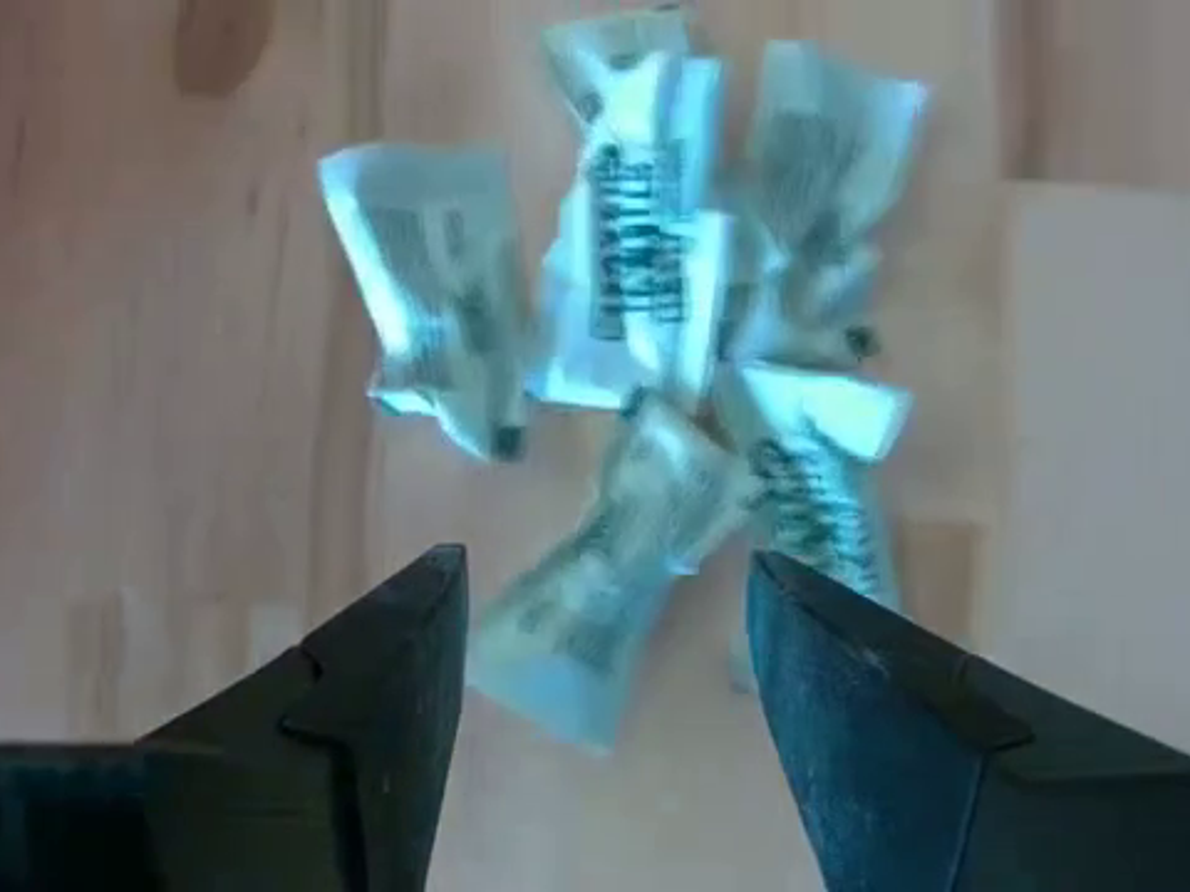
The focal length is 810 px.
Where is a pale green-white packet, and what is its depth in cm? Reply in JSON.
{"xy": [417, 199], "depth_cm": 14.4}
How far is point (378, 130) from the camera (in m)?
0.150
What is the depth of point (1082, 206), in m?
0.160
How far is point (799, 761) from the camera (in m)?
0.091
